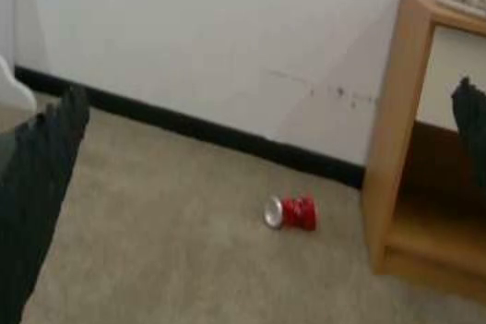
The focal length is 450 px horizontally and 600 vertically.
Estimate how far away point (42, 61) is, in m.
1.358
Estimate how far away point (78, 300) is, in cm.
77.1
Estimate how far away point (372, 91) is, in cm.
120.4
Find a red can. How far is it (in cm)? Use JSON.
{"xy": [290, 212], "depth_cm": 104.8}
